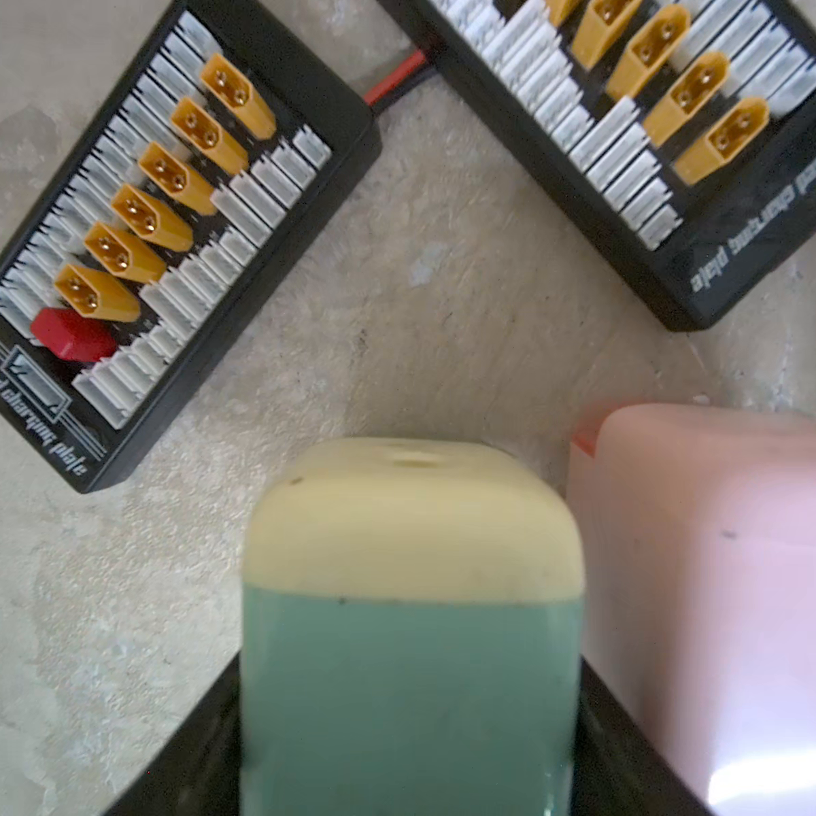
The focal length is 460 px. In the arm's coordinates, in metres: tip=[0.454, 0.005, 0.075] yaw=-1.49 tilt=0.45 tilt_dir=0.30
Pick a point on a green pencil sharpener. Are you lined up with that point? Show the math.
Green pencil sharpener: at (408, 636)
Where the gripper would land: (411, 659)
Error right in the picture ≈ 0.003 m
Error up in the picture ≈ 0.022 m
Picture right, in the arm's axes = (cos(yaw), sin(yaw)) = (cos(-1.49), sin(-1.49)) = (0.081, -0.997)
Picture up, in the arm's axes = (-sin(yaw), cos(yaw)) = (0.997, 0.081)
Move = error right × picture right + error up × picture up = 0.003 × (0.081, -0.997) + 0.022 × (0.997, 0.081) = (0.022, -0.001) m
Goal = tip + move = (0.454, 0.005) + (0.022, -0.001) = (0.476, 0.004) m
Distance to move = √(0.022² + (-0.001)²) = 0.022 m
Lined up (within 0.02 m)? 0.022 ≥ 0.02, so no
